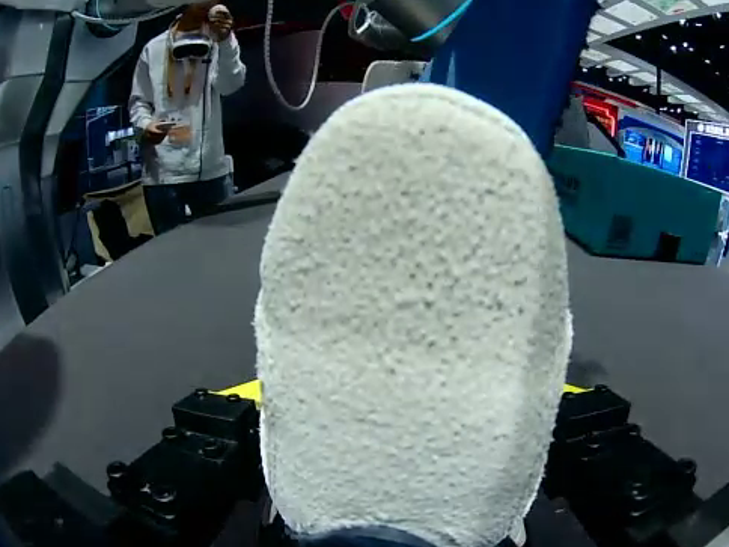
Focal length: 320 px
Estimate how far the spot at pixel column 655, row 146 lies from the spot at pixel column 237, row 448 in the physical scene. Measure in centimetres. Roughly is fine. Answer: 799
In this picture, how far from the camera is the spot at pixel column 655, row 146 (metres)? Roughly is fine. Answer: 4.27
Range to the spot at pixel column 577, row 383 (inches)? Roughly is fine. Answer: 6
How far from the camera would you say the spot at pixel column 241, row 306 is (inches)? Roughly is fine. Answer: 9
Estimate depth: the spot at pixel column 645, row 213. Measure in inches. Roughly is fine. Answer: 12
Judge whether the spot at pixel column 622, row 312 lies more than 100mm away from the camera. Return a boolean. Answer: true
